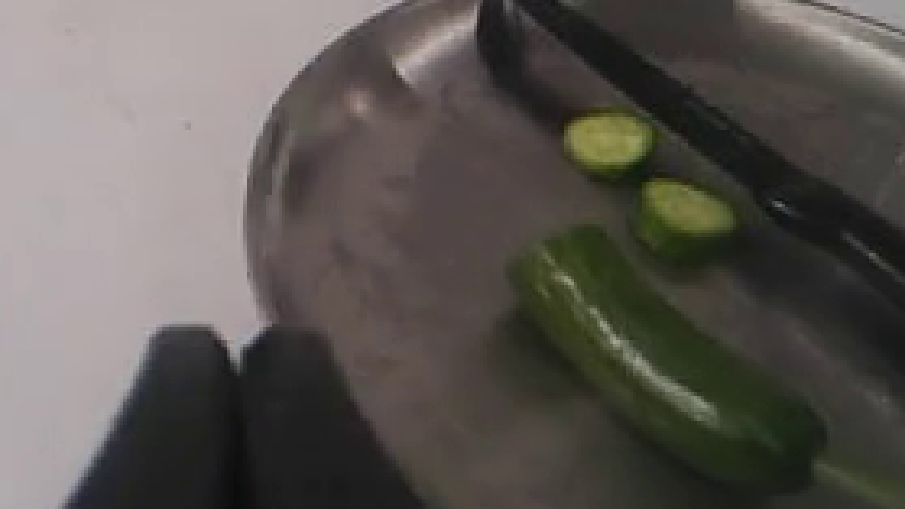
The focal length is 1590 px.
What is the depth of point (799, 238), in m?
0.399
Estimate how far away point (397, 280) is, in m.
0.374
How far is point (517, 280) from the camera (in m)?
0.372
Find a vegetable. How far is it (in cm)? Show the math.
Pixel: (604, 141)
Edge pixels: (566, 145), (653, 145)
Apparent span = 653 − 566 = 87 px
Actual span ≈ 2.2 cm
Depth = focal length × actual span / apparent span = 1590 × 2.2 / 87 = 40.2 cm
